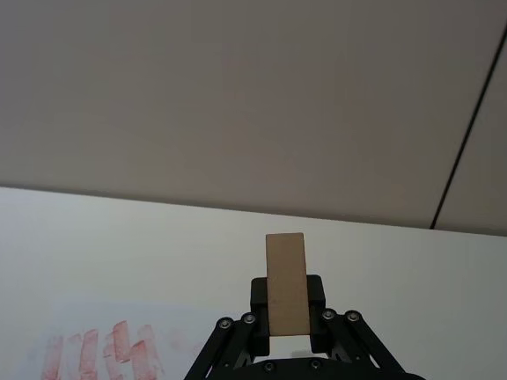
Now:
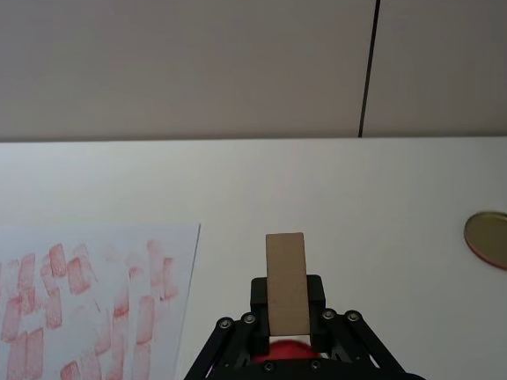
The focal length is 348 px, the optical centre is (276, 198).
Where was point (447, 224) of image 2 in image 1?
out of view
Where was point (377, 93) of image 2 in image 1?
[458, 190]
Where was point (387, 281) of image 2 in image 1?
out of view
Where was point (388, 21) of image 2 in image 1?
[485, 126]
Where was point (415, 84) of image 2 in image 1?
[501, 185]
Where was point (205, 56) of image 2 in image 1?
[289, 139]
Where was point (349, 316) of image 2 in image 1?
on the gripper
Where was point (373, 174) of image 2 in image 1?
[452, 275]
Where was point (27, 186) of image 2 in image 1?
[92, 247]
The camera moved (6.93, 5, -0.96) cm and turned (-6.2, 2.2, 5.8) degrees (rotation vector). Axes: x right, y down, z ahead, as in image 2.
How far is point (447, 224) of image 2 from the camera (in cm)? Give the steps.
In image 1: out of view, so can't triangulate
Estimated depth ≈ 34.0 cm
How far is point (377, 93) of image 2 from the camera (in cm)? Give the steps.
In image 1: (458, 190)
Lens distortion: small
Without the rotation = (458, 190) rotated by (6.2, -2.2, -5.8) degrees = (440, 135)
Shift in x = 440 - 377 = 63 px
Pixels from centre = 440 - 276 = 164 px
Depth = (focal length * move right - pixels from centre * move ahead) / shift = (348 * 6.93 - 164 * (-0.96)) / 63 = (2411.64 - (-157.44)) / 63 = 2569.08 / 63 = 40.8 cm
